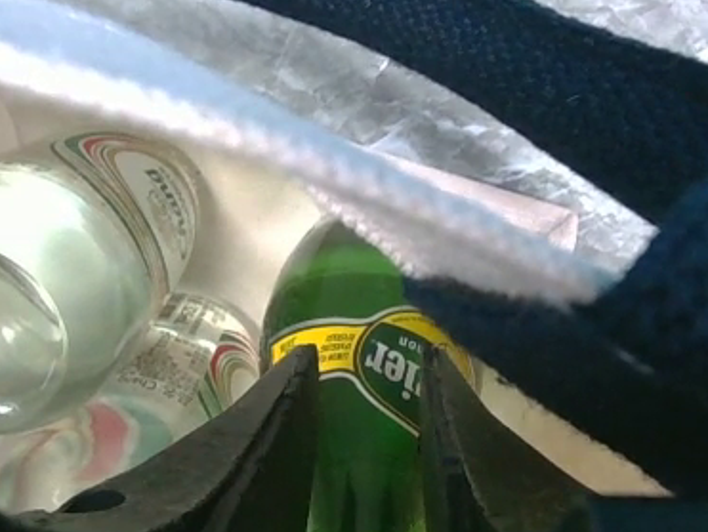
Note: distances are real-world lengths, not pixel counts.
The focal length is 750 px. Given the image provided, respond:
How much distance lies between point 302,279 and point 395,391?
0.152 feet

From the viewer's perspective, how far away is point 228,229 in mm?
289

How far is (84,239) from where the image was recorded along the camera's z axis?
7.19 inches

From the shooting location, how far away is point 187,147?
10.85 inches

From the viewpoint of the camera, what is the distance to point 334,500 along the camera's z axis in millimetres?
132

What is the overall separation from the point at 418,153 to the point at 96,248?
137 millimetres

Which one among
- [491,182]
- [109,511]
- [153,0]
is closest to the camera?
[109,511]

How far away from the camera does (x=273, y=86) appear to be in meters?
0.275

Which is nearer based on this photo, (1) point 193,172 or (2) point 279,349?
(2) point 279,349

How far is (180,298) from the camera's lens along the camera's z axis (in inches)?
11.01

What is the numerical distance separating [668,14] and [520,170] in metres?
0.077

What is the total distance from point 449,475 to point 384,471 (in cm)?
5.4

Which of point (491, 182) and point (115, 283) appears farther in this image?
point (491, 182)

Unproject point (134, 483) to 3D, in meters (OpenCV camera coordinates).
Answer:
(-0.024, 0.024, 0.083)

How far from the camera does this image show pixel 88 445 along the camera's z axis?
0.197 meters

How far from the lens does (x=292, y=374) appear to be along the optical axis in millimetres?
124

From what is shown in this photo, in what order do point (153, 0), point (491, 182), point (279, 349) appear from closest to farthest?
1. point (279, 349)
2. point (153, 0)
3. point (491, 182)

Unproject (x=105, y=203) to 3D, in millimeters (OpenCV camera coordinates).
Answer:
(-63, -16, 194)

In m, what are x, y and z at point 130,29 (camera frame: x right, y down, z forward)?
(-0.079, -0.084, 0.270)

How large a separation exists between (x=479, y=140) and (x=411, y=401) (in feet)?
0.508

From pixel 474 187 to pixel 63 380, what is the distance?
0.542 ft

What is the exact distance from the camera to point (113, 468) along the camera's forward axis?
19.3 cm

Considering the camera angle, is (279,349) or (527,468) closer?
(527,468)
